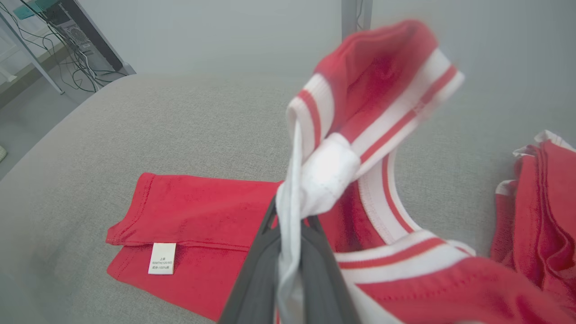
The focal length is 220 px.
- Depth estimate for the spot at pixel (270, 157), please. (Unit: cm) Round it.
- About 29 centimetres
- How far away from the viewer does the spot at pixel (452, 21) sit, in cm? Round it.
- About 46 centimetres
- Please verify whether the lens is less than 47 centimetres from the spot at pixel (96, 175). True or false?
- True
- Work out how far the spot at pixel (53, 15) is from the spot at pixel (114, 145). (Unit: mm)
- About 1244 millimetres
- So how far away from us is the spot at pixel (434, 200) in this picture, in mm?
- About 221 millimetres
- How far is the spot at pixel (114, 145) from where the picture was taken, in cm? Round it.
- About 38 centimetres
